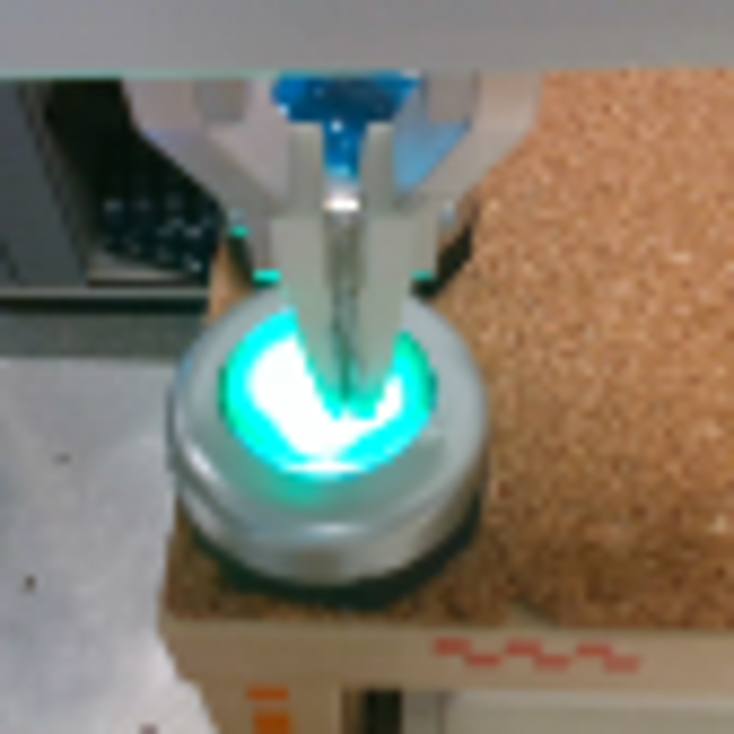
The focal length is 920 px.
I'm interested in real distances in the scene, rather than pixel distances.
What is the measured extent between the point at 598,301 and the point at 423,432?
92mm

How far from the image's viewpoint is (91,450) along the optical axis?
724mm

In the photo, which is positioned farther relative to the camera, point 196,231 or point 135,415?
point 196,231

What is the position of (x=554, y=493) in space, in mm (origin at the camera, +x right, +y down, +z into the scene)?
(42, 29, 214)

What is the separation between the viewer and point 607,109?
0.298 metres

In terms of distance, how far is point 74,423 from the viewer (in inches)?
29.08

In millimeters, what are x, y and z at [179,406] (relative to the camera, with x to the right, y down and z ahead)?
(-39, 8, 185)

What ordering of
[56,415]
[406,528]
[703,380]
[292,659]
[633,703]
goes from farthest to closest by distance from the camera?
[56,415] → [633,703] → [703,380] → [292,659] → [406,528]

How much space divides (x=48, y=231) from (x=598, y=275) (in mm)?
1799

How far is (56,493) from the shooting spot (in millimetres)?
702

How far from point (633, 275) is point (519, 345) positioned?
41mm

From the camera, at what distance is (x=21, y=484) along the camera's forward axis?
70.6 cm

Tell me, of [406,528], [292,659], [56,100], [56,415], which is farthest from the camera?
[56,100]

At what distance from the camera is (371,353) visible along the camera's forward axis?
173 millimetres

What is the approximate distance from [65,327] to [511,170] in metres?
1.812

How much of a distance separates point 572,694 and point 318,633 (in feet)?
0.364

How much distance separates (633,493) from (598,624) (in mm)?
34

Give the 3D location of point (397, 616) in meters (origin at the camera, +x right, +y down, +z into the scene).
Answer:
(0.005, 0.053, 0.197)

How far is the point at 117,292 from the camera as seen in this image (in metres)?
1.992

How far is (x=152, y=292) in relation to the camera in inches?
78.38

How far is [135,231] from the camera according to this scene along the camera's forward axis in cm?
200.2

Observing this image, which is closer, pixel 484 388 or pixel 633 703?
pixel 484 388

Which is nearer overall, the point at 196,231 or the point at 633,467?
the point at 633,467
